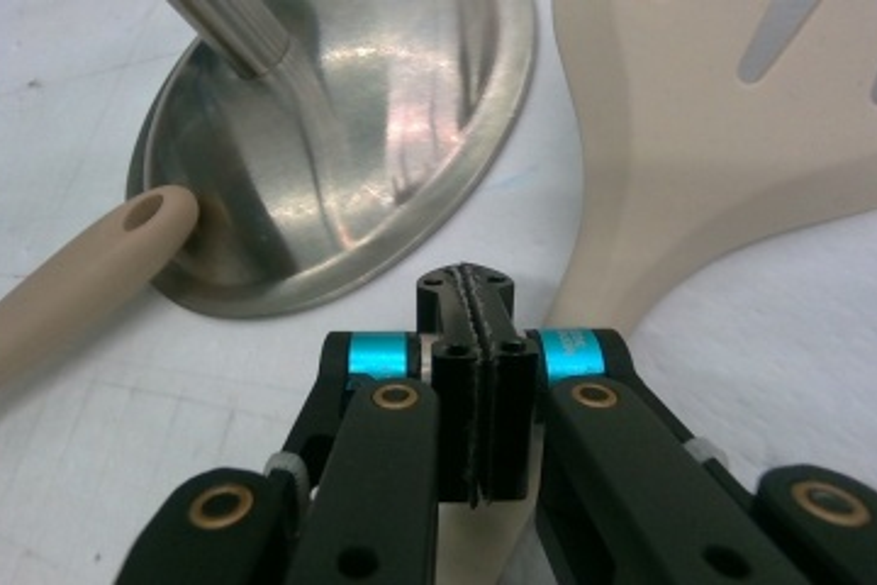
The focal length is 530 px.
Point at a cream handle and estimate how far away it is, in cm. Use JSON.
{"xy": [115, 257], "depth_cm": 14.0}
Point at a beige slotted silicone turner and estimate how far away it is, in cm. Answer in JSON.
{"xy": [734, 154], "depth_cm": 8.9}
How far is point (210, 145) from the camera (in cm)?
16.0
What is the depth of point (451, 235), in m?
0.126
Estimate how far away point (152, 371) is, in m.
0.151
